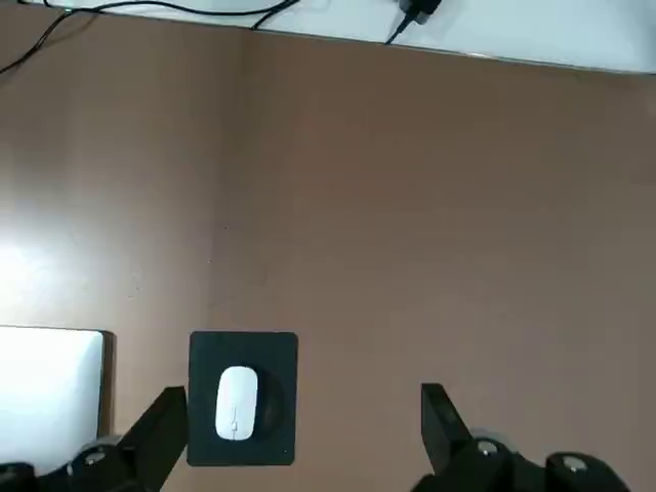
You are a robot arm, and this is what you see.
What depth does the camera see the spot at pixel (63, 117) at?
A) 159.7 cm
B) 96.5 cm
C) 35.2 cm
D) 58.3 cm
D)
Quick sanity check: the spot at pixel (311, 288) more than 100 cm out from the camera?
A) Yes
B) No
B)
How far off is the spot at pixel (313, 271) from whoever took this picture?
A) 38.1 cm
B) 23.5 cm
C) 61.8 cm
C)
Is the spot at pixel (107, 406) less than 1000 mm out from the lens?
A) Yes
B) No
A)
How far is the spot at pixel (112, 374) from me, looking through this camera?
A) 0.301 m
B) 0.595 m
B)
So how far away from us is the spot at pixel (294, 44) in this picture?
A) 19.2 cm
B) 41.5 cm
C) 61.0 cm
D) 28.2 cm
C)
